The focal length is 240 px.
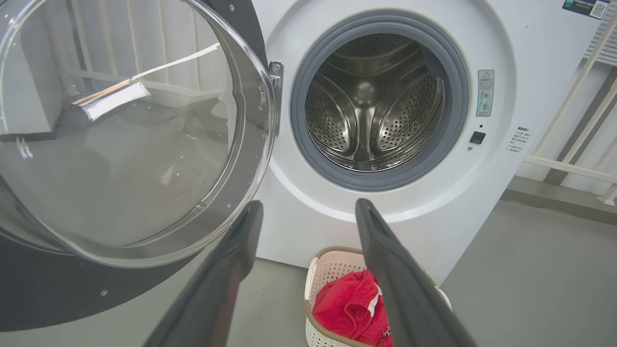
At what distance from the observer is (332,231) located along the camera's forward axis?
21.85 inches

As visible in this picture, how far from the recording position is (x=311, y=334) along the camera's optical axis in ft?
1.362

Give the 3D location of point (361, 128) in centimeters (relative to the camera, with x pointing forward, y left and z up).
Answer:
(79.6, -17.8, 13.4)

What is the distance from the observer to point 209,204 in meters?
0.343

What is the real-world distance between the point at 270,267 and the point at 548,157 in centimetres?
158.3

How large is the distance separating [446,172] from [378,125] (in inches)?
13.28

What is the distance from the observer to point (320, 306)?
450 millimetres

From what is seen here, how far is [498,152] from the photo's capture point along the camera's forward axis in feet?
1.363

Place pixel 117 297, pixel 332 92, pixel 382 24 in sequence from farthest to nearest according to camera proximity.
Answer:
pixel 332 92 → pixel 382 24 → pixel 117 297

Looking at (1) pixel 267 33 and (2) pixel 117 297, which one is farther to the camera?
(1) pixel 267 33

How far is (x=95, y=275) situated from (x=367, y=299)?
40.8 centimetres

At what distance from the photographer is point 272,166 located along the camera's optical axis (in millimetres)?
504

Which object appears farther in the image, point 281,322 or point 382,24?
point 281,322

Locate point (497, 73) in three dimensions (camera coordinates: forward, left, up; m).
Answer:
(0.375, -0.311, 0.156)

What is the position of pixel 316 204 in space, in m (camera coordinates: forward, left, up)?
(0.540, -0.018, -0.083)

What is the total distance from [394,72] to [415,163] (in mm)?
316

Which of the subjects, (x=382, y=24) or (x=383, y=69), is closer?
(x=382, y=24)

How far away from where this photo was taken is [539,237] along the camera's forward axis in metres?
0.945

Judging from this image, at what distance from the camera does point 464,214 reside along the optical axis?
0.481 meters

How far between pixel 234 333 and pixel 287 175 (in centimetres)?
34.6

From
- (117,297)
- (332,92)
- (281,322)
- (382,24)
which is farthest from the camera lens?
(332,92)

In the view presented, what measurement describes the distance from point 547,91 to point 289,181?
1.595ft

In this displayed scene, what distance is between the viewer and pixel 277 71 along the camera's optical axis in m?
0.423
